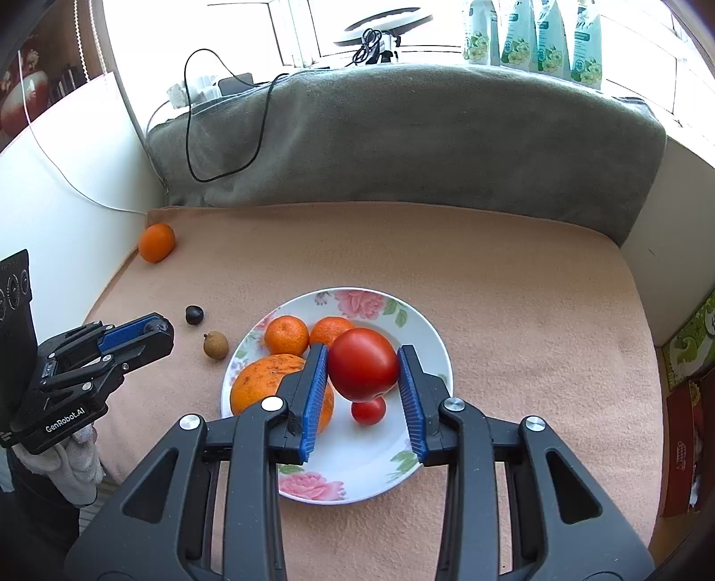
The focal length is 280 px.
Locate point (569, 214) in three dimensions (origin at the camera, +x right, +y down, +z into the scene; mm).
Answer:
(268, -87, 268)

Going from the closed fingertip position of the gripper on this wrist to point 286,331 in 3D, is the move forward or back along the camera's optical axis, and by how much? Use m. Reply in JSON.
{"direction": "forward", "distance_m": 0.081}

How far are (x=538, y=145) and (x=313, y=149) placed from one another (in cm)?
26.0

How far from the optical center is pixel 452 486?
5.3 cm

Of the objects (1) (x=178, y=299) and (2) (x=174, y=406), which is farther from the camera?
(1) (x=178, y=299)

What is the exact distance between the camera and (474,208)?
321 mm

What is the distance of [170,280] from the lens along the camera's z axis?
0.357 meters

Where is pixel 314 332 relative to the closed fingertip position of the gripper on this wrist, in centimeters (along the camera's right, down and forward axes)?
(-3.7, 0.4, 8.7)

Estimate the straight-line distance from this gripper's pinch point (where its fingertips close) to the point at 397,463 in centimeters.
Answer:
8.4

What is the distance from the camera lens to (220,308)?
0.301m

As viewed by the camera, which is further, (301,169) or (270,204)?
(270,204)

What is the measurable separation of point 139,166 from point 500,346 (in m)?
0.685

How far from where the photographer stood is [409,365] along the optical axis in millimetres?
104

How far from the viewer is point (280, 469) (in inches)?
6.12

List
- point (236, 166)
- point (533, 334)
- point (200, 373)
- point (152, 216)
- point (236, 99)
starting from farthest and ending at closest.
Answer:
point (152, 216)
point (236, 166)
point (236, 99)
point (200, 373)
point (533, 334)

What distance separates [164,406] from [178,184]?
1.430 ft

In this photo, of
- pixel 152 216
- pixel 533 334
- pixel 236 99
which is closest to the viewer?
pixel 533 334

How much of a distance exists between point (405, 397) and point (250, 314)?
0.235m

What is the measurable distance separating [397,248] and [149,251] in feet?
1.365

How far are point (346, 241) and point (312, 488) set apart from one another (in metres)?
0.269

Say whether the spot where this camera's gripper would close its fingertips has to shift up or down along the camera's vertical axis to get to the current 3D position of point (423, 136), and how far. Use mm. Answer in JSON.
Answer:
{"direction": "up", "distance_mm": 194}

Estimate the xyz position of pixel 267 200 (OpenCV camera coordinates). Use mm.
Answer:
(-138, -123, 388)

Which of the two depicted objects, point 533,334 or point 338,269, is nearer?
point 533,334

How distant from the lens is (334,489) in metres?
0.139

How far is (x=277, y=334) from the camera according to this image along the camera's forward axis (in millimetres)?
209

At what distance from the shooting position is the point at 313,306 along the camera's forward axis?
9.84 inches

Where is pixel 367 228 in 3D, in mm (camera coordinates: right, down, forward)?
(10, -67, 340)
